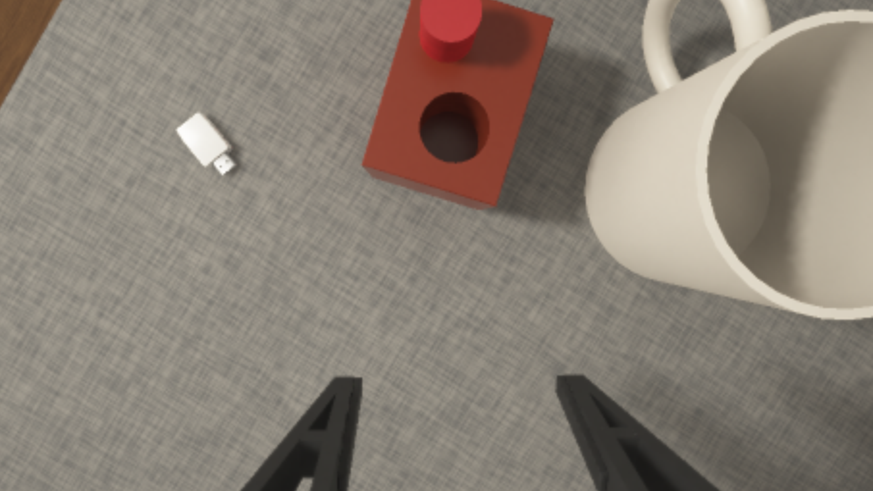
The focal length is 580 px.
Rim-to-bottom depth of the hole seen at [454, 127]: 0.035 m
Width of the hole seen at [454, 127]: 0.025 m
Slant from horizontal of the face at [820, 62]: 90°
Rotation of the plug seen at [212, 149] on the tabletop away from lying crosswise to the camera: 51°
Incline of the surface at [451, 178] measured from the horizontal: 1°
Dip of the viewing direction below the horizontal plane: 87°
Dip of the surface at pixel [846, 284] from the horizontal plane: 90°
